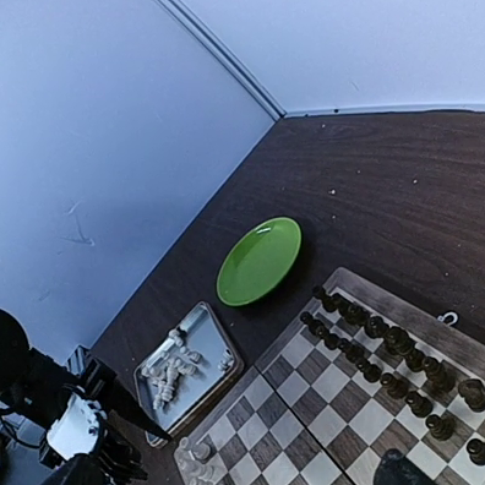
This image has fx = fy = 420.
Straight-line range from the fingertips to the board at x=303, y=429: 27.7 centimetres.
The approach depth from the fingertips to the silver rectangular metal tray at x=200, y=388 is about 34.7 centimetres.
To reach the silver rectangular metal tray at x=200, y=388, the hand has to go left.
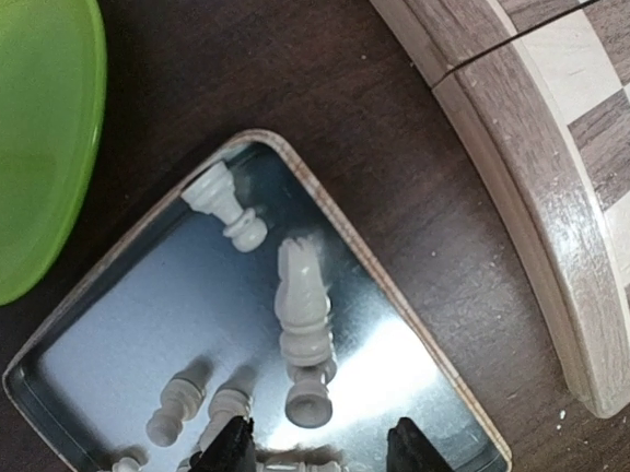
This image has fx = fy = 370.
Straight-line range from the fingertips to the green plate at x=31, y=39: 17.8 centimetres.
The approach depth from the fingertips to the silver tray at x=174, y=298 is about 4.0 centimetres.
To reach the silver tray at x=174, y=298, the hand has to go left.
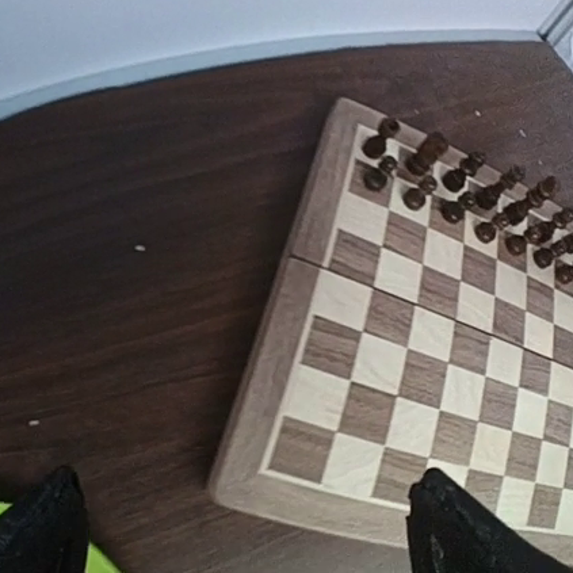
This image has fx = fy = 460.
Straight-line range from the fingertips to the board at x=416, y=348: 19.1 centimetres.
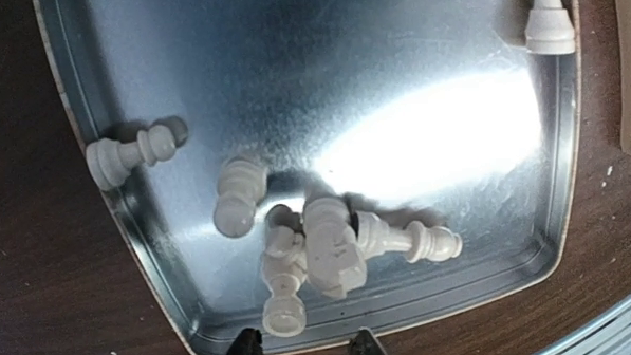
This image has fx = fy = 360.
Straight-line range from the fingertips to the white pawn at x=110, y=160: 8.0 centimetres.
